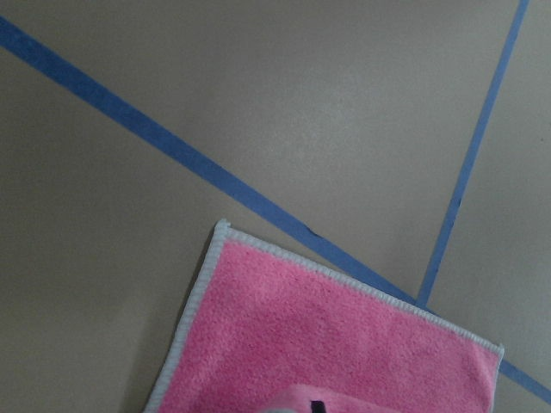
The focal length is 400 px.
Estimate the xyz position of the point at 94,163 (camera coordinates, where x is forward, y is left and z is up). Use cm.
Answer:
(17.5, 7.9, 2.0)

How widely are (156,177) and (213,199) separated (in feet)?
0.098

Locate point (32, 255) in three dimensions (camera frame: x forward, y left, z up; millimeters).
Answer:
(162, 99, -19)

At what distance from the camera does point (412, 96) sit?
269 millimetres

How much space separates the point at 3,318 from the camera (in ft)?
0.516

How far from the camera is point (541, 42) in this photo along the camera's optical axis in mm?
345

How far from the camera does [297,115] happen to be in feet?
0.739

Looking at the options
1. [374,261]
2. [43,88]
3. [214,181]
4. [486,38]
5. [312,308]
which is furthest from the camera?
[486,38]

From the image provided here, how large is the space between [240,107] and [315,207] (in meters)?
0.070

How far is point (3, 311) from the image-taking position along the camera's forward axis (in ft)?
0.515

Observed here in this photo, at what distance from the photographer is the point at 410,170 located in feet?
0.870

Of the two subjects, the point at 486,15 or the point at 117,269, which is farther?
the point at 486,15

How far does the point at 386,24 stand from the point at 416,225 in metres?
0.133

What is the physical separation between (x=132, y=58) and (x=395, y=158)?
0.167 meters

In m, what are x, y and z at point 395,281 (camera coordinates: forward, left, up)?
(0.256, -0.077, -0.047)

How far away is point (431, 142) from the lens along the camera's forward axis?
276 mm

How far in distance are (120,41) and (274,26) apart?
83mm

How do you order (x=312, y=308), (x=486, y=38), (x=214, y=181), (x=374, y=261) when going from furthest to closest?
(x=486, y=38)
(x=374, y=261)
(x=312, y=308)
(x=214, y=181)

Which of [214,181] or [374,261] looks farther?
[374,261]

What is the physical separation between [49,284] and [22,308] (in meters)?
0.013

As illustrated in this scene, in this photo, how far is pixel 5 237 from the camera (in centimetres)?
15.8

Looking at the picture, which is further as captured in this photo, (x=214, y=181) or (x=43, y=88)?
(x=214, y=181)

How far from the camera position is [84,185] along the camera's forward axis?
17.2 cm
